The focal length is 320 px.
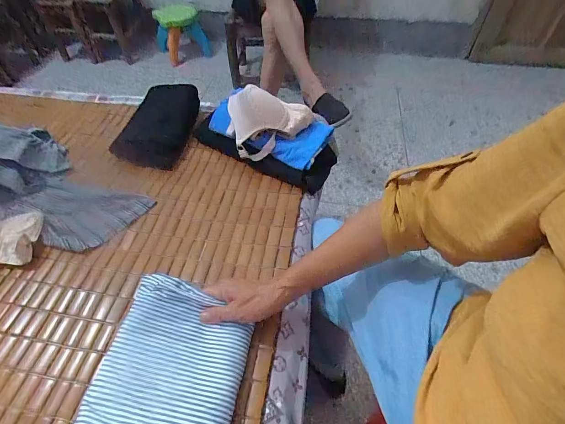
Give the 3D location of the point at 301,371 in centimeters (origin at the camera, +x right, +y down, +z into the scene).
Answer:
(2.7, 22.5, 45.8)

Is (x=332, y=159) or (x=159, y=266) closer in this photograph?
(x=159, y=266)

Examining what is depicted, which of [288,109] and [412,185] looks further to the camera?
[288,109]

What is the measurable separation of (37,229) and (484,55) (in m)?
2.453

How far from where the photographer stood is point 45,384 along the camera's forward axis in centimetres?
44.6

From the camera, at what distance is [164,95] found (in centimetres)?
74.6

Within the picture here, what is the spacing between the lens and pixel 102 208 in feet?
2.017

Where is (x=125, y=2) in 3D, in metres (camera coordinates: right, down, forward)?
(-0.810, -1.082, 1.674)

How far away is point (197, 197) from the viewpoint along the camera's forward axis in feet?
2.116

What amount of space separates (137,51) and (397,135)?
5.447 feet

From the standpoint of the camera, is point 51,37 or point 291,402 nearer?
point 291,402

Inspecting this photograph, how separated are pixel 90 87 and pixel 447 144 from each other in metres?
2.281

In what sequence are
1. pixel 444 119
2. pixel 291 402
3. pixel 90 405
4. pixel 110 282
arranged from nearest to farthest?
pixel 90 405
pixel 291 402
pixel 110 282
pixel 444 119

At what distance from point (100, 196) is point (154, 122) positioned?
0.204 m

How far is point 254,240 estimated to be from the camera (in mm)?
560

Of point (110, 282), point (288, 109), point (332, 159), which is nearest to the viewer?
point (110, 282)

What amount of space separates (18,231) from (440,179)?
2.116ft

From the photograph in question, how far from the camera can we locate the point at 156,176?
68.0 cm

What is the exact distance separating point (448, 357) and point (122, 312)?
0.450 metres

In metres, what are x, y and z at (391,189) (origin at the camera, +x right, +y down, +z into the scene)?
(0.132, -0.027, 0.394)

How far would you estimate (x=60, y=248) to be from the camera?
55.7 cm

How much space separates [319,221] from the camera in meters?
0.622

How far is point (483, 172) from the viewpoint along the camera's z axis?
0.984 feet
